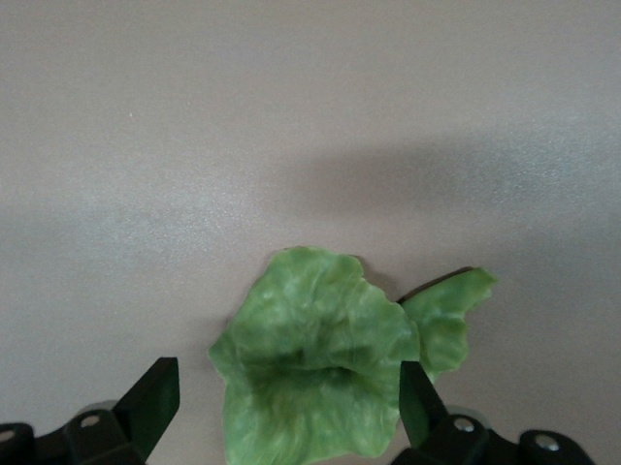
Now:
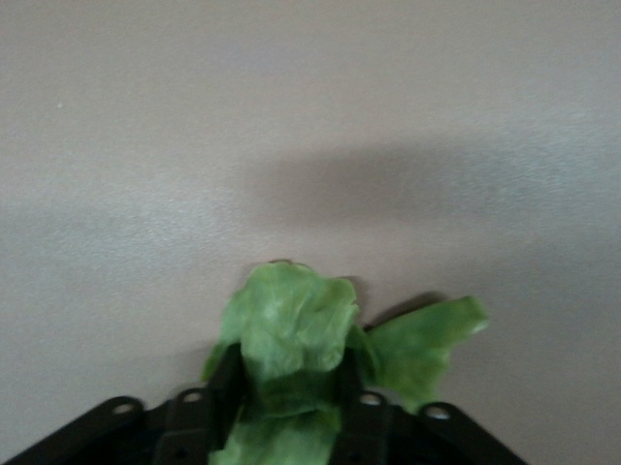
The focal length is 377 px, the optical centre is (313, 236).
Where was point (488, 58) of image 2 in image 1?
[494, 69]
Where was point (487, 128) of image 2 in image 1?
[494, 129]
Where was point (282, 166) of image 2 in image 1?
[318, 163]
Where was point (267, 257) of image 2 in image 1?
[304, 241]
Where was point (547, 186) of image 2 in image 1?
[546, 179]
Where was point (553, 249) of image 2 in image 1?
[551, 233]
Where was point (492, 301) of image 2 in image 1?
[498, 279]
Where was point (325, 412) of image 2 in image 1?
[356, 369]
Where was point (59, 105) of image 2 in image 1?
[130, 114]
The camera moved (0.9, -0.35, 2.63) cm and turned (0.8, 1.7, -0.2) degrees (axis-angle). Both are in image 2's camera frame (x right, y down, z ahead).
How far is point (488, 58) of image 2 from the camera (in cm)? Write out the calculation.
In image 1: (494, 69)
Lens distortion: small
Without the rotation = (494, 69) rotated by (-0.8, -1.7, 0.2) degrees = (480, 78)
Disparity in y = 78 - 58 = 20 px
Pixels from centre = 78 - 236 = -158 px
Depth = (focal length * move down - pixels from centre * move ahead) / disparity = (377 * (-0.35) - (-158) * 2.63) / 20 = (-131.95 - (-415.54)) / 20 = 283.59 / 20 = 14.2 cm
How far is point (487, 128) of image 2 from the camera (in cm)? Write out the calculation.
In image 1: (494, 129)
Lens distortion: small
Without the rotation = (494, 129) rotated by (-0.8, -1.7, 0.2) degrees = (480, 137)
Disparity in y = 137 - 128 = 9 px, too small to triangulate
Depth ≈ 14.3 cm
